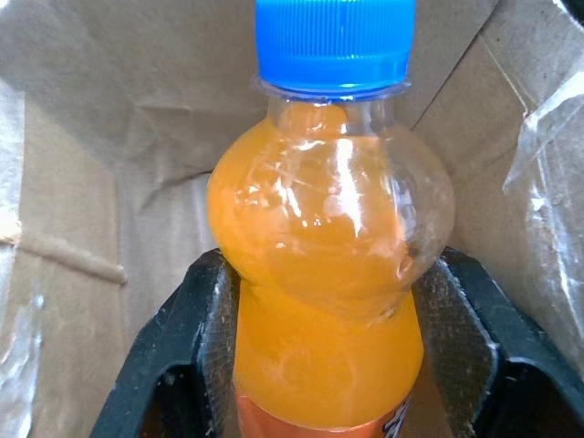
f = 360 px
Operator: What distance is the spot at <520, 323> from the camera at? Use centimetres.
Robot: roughly 6.3 centimetres
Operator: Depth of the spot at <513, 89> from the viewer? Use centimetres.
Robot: roughly 8.1 centimetres
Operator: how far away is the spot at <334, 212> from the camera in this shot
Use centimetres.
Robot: roughly 6.8 centimetres
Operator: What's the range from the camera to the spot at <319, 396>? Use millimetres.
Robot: roughly 92 millimetres
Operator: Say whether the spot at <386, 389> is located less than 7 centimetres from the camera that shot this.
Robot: no
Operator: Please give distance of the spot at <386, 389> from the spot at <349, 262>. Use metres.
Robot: roughly 0.045 metres
